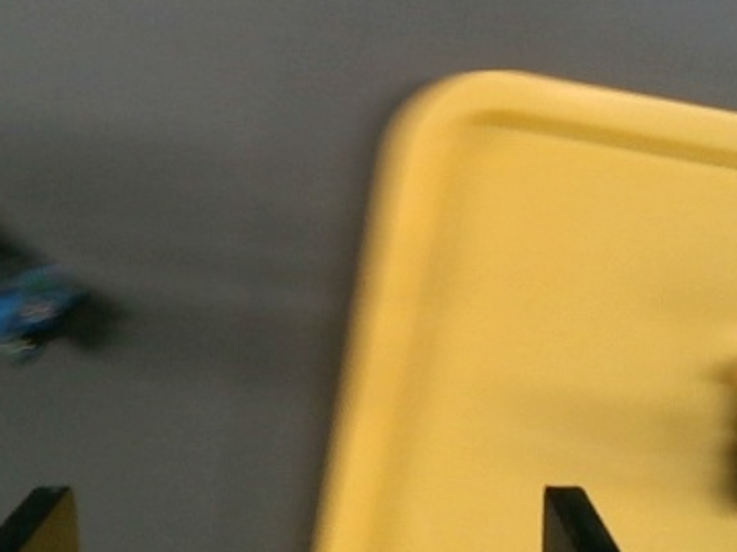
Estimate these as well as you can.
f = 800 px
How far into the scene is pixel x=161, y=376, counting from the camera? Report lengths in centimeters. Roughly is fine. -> 37 cm
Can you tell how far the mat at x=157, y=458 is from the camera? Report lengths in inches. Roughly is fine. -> 15 in
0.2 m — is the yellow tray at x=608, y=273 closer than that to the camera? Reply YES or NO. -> NO
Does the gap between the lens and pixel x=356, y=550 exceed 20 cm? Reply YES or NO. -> YES
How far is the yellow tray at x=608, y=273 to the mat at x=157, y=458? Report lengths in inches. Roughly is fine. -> 9 in
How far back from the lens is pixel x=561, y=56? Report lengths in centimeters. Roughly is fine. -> 32 cm
